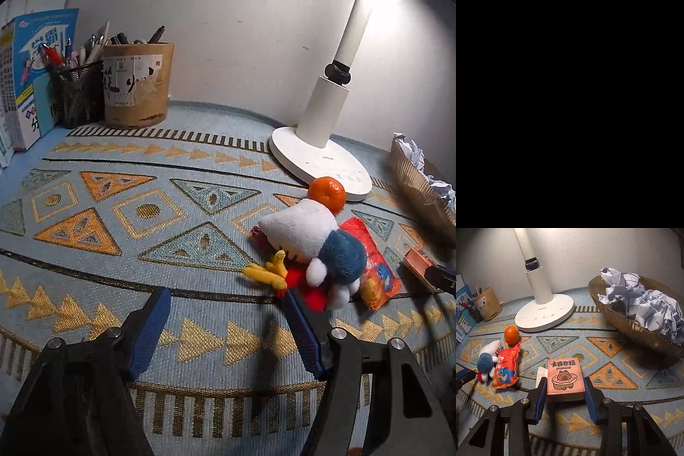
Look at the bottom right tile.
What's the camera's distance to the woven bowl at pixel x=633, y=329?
Somewhere near 10.5 cm.

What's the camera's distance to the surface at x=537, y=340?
Somewhere near 21.0 cm.

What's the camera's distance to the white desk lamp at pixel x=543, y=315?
Somewhere near 23.5 cm.

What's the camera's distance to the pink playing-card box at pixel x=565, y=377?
Somewhere near 11.4 cm.

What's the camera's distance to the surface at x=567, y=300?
Somewhere near 26.4 cm.

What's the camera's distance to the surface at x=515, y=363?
Somewhere near 16.0 cm.

